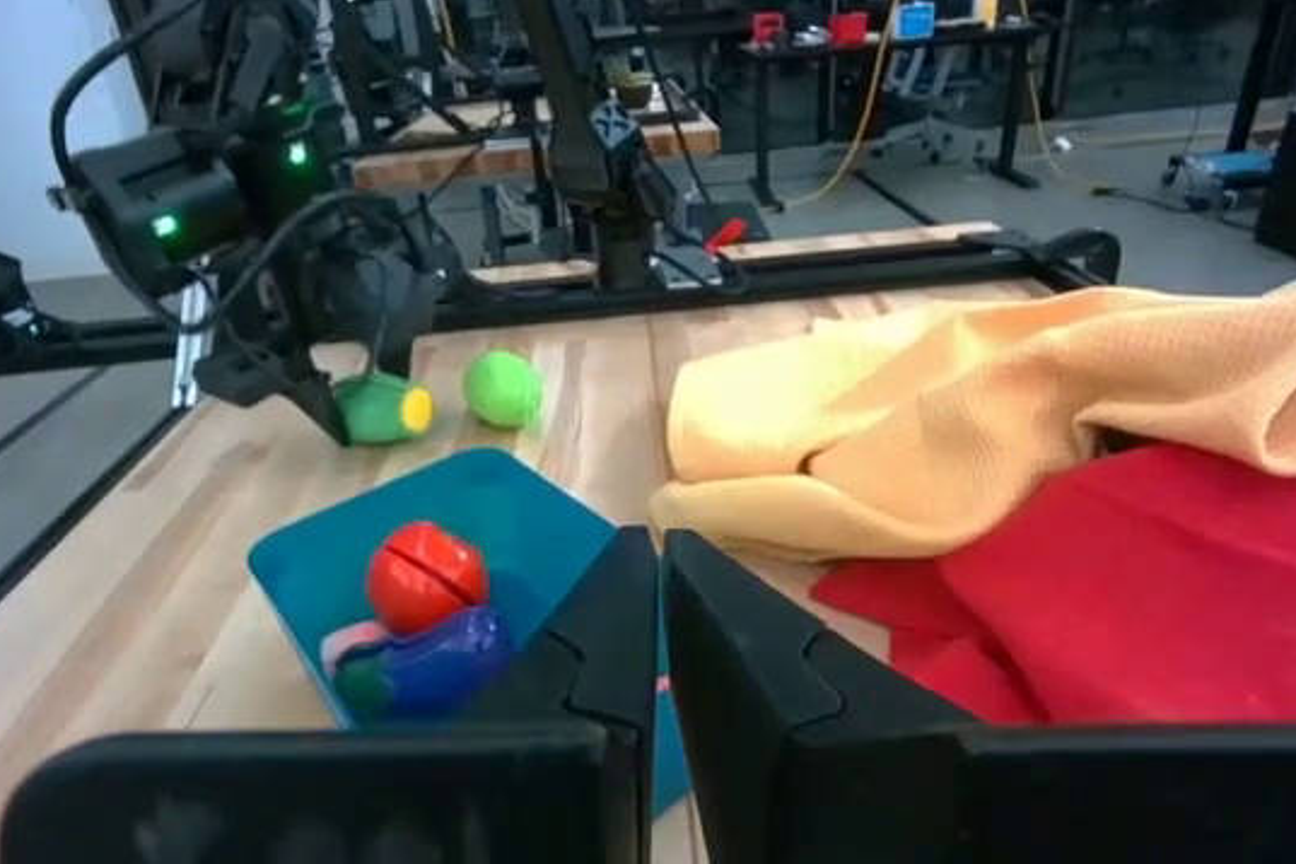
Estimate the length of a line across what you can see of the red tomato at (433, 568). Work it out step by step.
Real size ≈ 5.0 cm
Opposite edges: (368, 599), (477, 549)
Size in pixels = √((477 − 368)² + (599 − 549)²) = 120 px
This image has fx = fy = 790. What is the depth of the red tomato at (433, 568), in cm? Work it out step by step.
Distance from the camera = focal length × real size ÷ size in pixels = 790 × 5.0 ÷ 120 = 32.9 cm
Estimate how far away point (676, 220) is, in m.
0.734
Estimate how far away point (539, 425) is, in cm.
54.6
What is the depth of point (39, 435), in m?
2.667
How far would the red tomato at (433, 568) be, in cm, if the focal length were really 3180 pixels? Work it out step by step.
Distance from the camera = focal length × real size ÷ size in pixels = 3180 × 5.0 ÷ 120 = 132.5 cm
